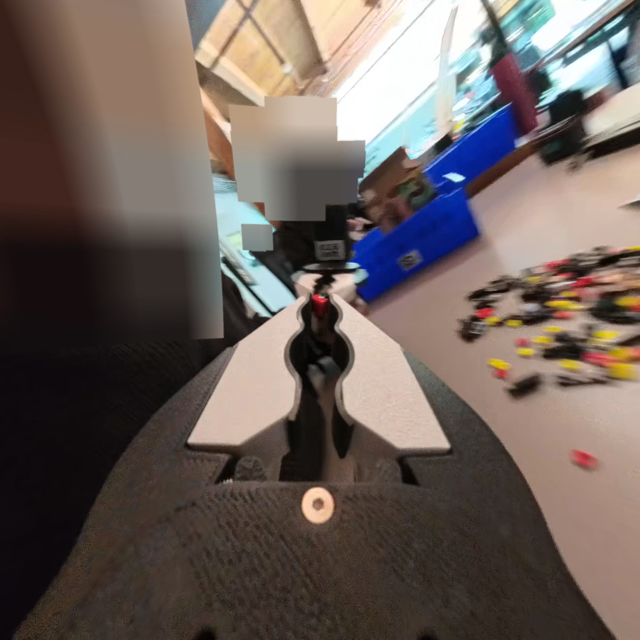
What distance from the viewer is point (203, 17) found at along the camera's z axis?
1786 mm

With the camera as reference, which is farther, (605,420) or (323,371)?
(323,371)

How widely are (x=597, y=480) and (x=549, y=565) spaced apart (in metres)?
0.147

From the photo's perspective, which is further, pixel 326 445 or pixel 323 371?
pixel 323 371

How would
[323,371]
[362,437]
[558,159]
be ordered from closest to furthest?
[362,437]
[323,371]
[558,159]

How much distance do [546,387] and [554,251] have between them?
205 millimetres

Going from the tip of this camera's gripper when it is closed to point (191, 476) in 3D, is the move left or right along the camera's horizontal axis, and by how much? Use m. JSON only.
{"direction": "left", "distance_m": 0.028}

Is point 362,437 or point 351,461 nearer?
point 362,437

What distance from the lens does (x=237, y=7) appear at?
3137 millimetres

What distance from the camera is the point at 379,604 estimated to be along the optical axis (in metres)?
0.039

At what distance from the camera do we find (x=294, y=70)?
488.5 centimetres

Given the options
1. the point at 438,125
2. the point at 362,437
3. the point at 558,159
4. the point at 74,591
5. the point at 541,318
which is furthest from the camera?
the point at 438,125

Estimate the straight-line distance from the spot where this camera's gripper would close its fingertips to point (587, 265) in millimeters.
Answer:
274

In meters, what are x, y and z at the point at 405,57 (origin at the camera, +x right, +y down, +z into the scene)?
(1.550, -4.778, 4.888)

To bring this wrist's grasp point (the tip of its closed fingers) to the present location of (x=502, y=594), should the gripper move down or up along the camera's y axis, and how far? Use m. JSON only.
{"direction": "down", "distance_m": 0.055}

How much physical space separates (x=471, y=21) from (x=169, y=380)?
21.994 feet

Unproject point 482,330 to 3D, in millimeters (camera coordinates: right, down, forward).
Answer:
(170, 11, 282)

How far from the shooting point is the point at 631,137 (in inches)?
14.89

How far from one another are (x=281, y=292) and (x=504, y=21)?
4.990 meters

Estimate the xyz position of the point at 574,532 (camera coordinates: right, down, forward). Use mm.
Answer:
(124, 104, 131)

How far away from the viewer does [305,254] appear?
3.635 feet

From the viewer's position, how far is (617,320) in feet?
0.645

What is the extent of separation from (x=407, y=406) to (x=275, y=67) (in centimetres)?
619.6

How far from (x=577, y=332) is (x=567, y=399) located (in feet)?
0.217

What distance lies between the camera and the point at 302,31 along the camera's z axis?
4227mm

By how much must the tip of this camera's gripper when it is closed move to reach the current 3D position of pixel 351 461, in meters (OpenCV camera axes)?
(0.031, 0.154, 0.111)

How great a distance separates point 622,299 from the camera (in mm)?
205
